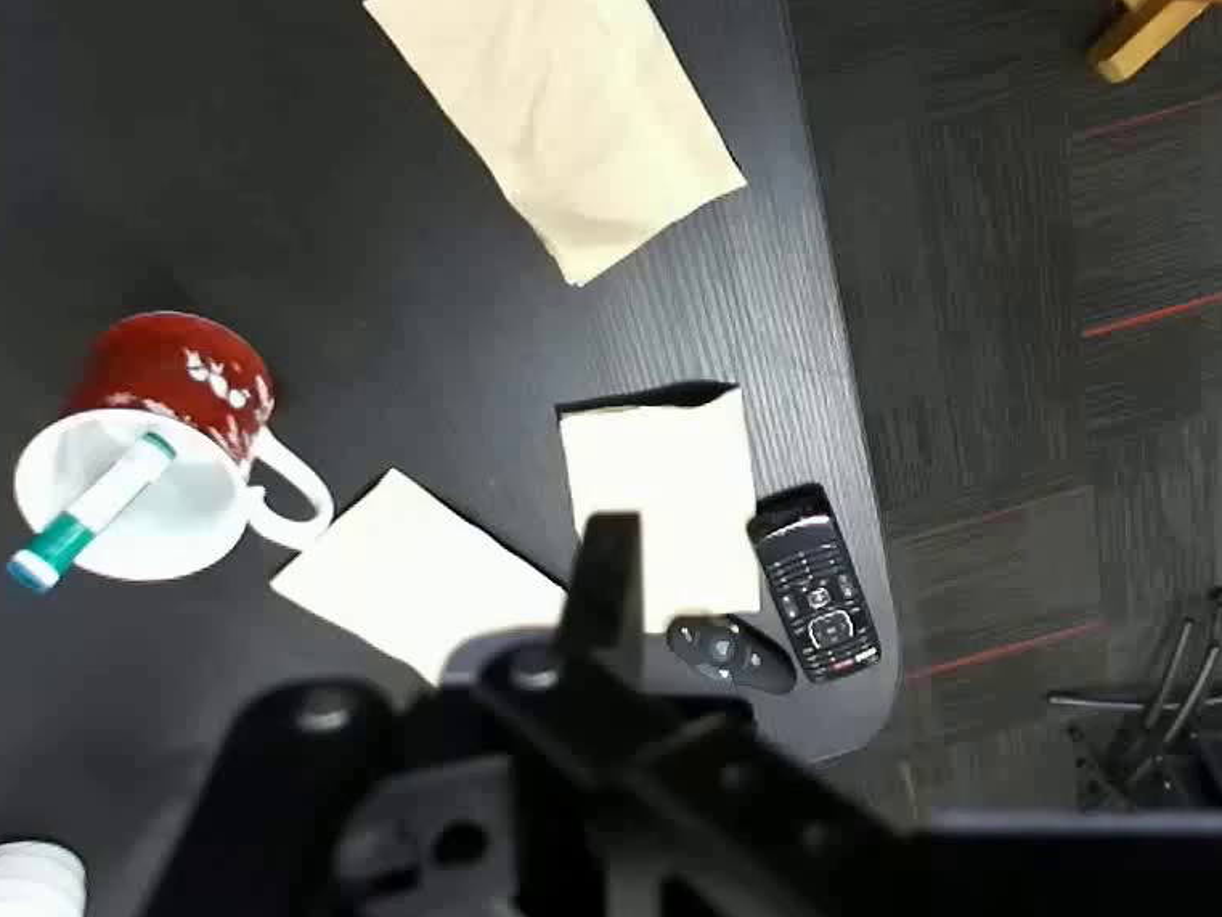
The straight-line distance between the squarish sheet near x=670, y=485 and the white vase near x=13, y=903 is 47 centimeters.
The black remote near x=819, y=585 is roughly 6 centimeters across.
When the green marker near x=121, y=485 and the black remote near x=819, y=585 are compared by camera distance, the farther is the black remote.
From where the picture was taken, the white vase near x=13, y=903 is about 71 centimeters away.
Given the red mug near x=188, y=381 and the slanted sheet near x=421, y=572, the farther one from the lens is the slanted sheet.
